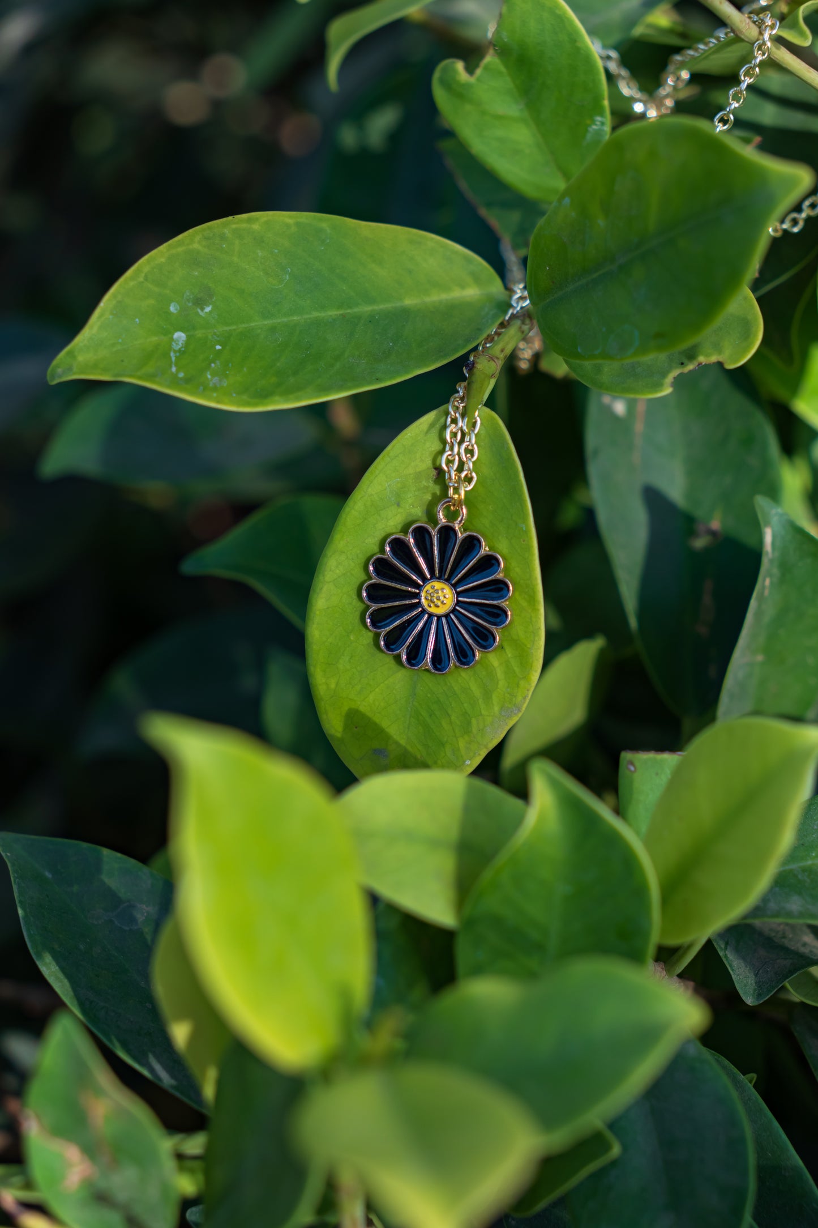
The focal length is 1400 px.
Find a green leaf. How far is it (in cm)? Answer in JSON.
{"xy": [285, 312], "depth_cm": 18.0}
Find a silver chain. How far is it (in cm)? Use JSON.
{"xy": [460, 417], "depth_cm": 18.4}
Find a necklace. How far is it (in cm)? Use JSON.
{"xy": [443, 558], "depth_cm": 19.1}
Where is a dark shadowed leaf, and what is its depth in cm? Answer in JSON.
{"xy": [683, 522], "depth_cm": 22.7}
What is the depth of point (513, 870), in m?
0.152
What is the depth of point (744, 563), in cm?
22.7
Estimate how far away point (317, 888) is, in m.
0.135
